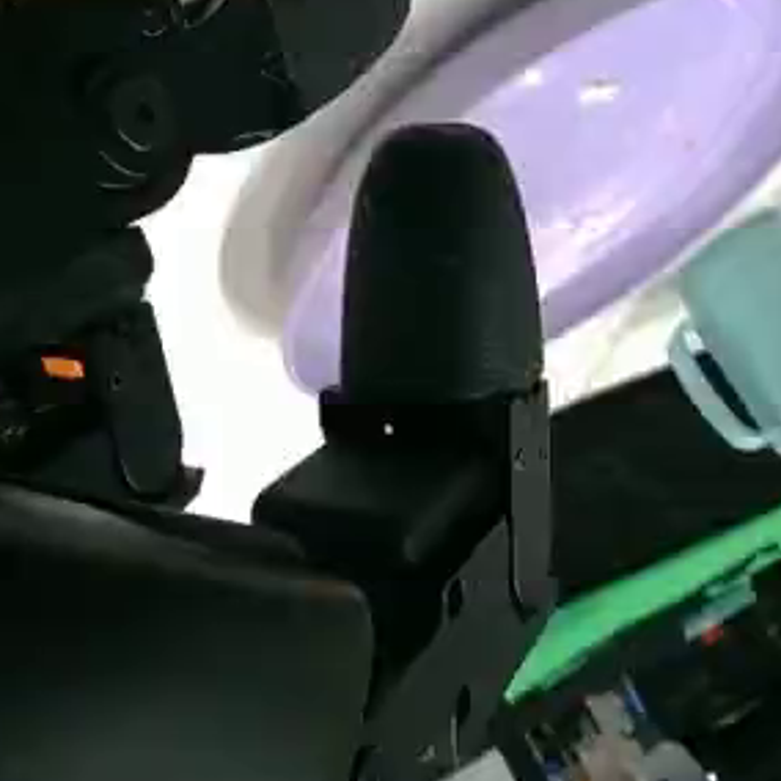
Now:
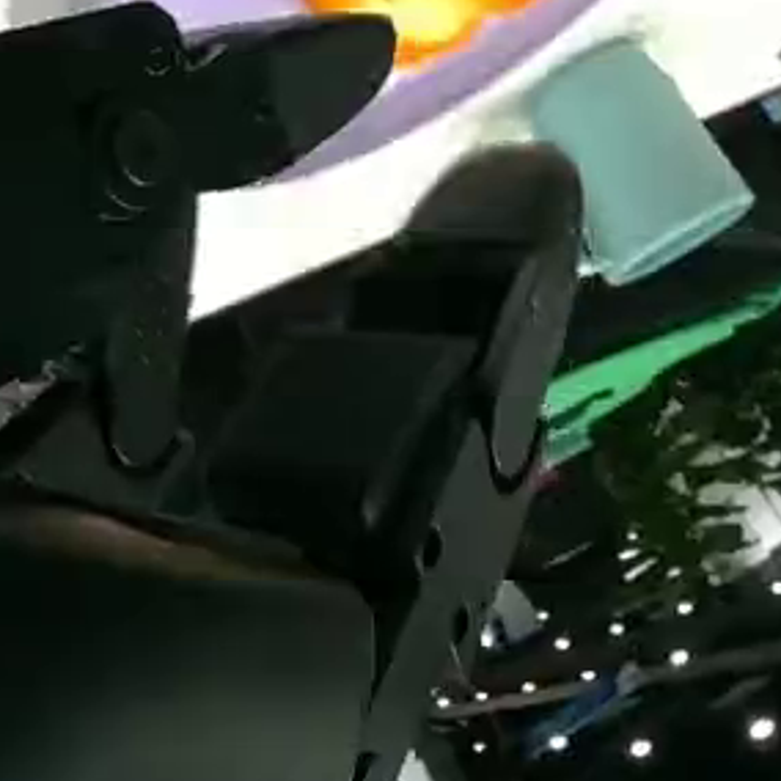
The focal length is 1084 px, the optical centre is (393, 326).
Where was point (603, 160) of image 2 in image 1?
[762, 331]
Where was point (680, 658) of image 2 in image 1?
out of view
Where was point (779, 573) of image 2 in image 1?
out of view
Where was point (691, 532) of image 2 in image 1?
out of view
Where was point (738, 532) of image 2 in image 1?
out of view
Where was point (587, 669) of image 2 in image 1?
out of view
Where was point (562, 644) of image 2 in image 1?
out of view
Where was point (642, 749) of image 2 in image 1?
out of view
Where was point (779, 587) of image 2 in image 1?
out of view
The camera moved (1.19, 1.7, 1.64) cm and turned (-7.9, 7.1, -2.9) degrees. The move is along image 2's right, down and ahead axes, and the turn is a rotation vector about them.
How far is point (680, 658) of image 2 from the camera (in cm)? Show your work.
Same point in image 1: out of view, so can't triangulate
Depth by eye ≈ 466.0 cm
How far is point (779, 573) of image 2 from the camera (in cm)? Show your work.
Same point in image 1: out of view, so can't triangulate
Depth by eye ≈ 445.7 cm
